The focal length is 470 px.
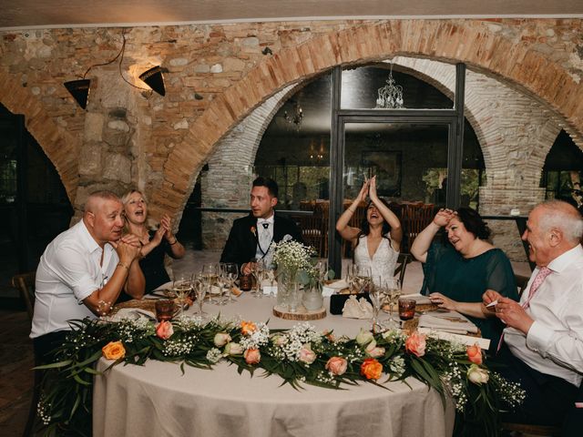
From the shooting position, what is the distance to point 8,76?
536 cm

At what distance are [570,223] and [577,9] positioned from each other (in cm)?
326

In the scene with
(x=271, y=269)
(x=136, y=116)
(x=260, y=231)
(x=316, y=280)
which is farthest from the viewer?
(x=136, y=116)

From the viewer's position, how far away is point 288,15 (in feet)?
15.3

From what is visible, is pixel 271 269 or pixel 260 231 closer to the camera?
pixel 271 269

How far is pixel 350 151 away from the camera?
16.6ft

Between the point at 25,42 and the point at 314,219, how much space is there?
5.08 meters

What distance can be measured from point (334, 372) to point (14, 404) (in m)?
2.70

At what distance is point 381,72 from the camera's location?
16.8 ft

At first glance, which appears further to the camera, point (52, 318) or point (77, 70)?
point (77, 70)

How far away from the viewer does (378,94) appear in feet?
16.7

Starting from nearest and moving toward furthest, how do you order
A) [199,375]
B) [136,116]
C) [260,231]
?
[199,375] < [260,231] < [136,116]

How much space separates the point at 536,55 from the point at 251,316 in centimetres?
392

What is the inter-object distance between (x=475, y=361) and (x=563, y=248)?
82cm

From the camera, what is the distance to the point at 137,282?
2.86 m

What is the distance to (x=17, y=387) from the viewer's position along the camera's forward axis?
3516mm

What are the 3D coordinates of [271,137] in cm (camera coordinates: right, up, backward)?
(-53, 219, -1265)

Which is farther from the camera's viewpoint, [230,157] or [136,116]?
[230,157]

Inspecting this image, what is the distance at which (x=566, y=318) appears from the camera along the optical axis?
6.75ft

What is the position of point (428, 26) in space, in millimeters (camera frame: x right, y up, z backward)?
(1340, 1874, -4602)

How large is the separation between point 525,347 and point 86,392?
2.04 m

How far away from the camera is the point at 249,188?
970cm

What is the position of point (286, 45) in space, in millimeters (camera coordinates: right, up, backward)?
(-51, 1772, -4832)
